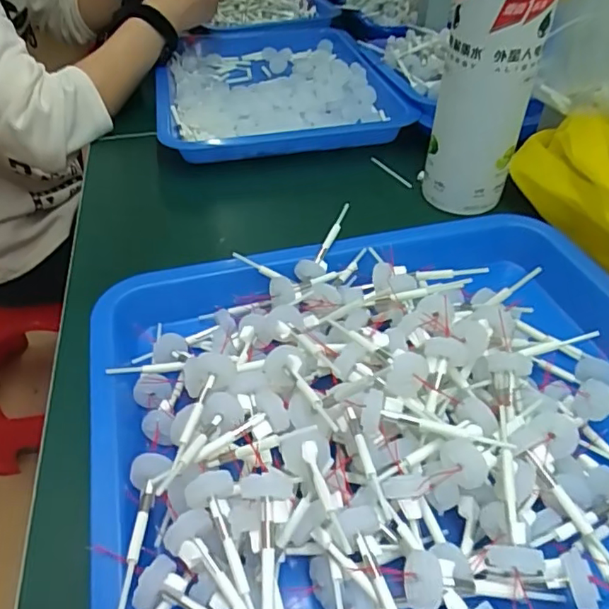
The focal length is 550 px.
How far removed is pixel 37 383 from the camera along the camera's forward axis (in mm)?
1282

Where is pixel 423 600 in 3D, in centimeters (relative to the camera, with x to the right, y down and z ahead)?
(4.5, 11.3, 22.1)

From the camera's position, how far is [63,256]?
0.789 metres

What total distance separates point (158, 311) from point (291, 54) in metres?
0.532

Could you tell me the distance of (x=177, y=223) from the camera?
19.83 inches

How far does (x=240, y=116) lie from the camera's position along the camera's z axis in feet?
1.878

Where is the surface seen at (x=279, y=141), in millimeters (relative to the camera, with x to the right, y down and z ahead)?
(-25, -160, 525)

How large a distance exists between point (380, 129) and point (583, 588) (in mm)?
418

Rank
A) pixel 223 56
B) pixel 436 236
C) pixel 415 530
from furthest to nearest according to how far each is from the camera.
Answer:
1. pixel 223 56
2. pixel 436 236
3. pixel 415 530

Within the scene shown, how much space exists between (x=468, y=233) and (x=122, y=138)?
14.68 inches

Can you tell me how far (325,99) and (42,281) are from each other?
50.1 centimetres

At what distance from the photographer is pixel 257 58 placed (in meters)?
0.752

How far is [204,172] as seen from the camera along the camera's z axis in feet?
1.743

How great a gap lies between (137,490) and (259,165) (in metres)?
0.352

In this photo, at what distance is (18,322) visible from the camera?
0.873 m

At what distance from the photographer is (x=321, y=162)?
551 mm

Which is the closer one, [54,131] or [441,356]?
[441,356]

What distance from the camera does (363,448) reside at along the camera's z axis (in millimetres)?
260

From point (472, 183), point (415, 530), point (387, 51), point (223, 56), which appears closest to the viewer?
point (415, 530)

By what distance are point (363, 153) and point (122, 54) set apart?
0.321m

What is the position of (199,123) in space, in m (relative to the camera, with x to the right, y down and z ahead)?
(-0.113, -0.195, 0.575)

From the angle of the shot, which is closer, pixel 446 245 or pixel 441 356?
pixel 441 356

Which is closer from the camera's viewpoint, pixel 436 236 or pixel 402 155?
pixel 436 236
